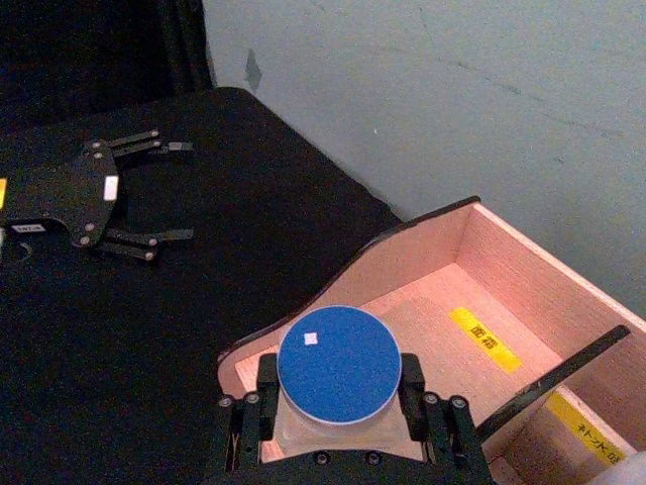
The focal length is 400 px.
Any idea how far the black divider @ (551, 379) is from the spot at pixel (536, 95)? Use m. 0.202
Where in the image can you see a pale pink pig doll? Not in frame
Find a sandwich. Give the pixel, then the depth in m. Can't see any sandwich
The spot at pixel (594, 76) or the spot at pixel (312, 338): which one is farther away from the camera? spot at pixel (594, 76)
